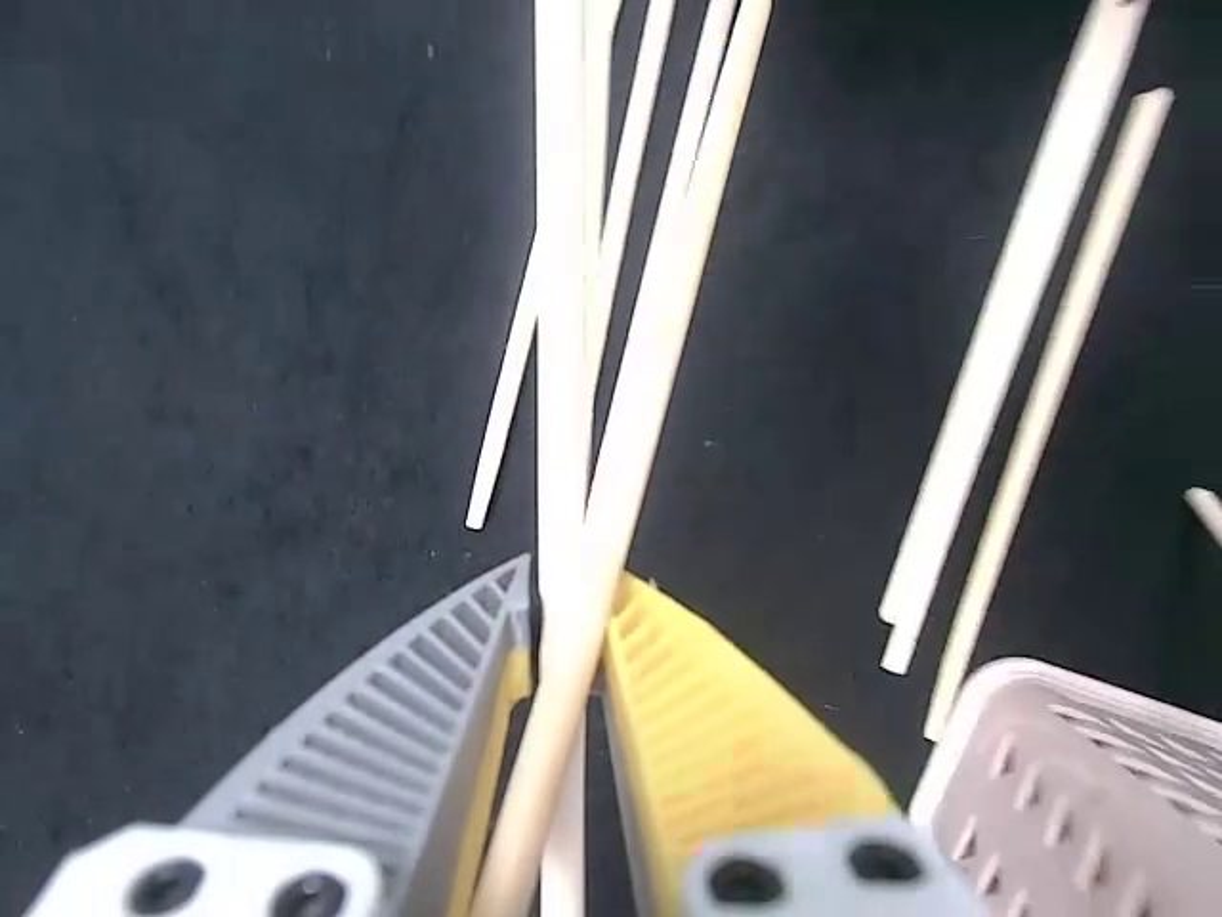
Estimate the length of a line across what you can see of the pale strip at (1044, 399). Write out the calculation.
Actual span: about 19.6 cm
Endpoints: (924, 733), (1156, 89)
Span in the image = sqrt((1156 - 924)^2 + (733 - 89)^2) = 685 px
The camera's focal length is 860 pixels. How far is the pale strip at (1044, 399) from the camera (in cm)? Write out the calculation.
Distance from the camera = focal length * actual span / span in the image = 860 * 19.6 / 685 = 24.6 cm
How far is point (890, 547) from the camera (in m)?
0.259
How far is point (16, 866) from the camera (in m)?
0.280
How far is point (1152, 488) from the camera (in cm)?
25.4
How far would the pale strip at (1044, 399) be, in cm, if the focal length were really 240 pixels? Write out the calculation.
Distance from the camera = focal length * actual span / span in the image = 240 * 19.6 / 685 = 6.9 cm
